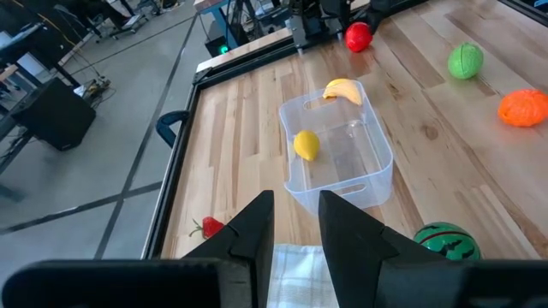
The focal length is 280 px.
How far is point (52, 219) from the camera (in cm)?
249.7
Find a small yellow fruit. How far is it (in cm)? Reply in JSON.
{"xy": [306, 141], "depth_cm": 47.2}
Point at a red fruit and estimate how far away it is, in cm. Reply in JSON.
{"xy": [358, 38], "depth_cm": 62.1}
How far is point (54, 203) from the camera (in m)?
2.67
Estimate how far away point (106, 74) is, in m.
4.79
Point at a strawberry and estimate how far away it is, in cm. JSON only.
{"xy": [210, 227], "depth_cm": 45.7}
